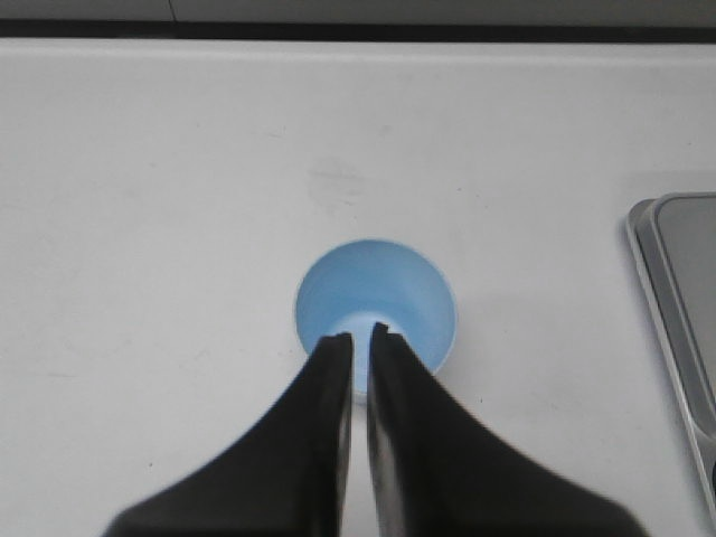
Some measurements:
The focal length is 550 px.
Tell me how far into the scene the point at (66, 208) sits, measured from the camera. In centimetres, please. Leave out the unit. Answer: 35.7
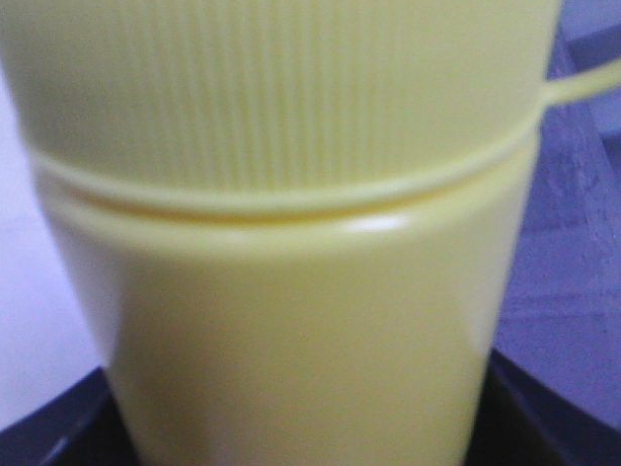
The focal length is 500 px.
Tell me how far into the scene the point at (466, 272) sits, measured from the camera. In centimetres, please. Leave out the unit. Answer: 6.6
